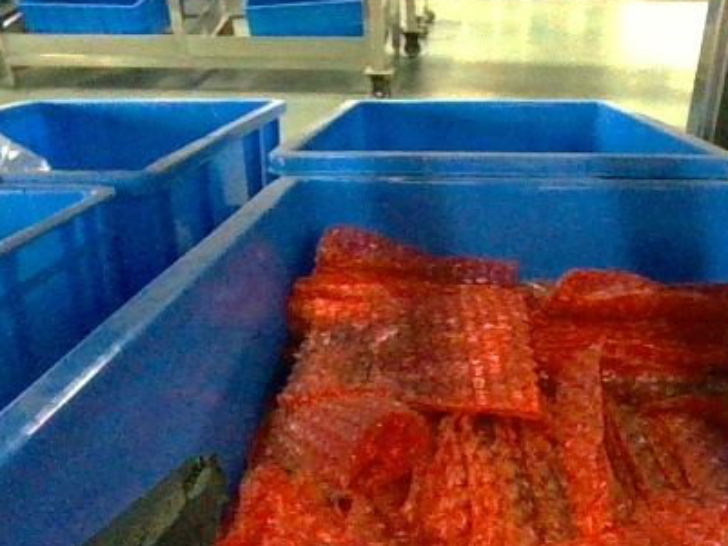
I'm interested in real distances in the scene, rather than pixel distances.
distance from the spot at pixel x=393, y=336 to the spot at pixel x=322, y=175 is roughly 16.4cm
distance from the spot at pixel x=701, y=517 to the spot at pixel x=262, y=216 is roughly 28.9cm
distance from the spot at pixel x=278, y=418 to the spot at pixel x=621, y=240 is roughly 28.9cm
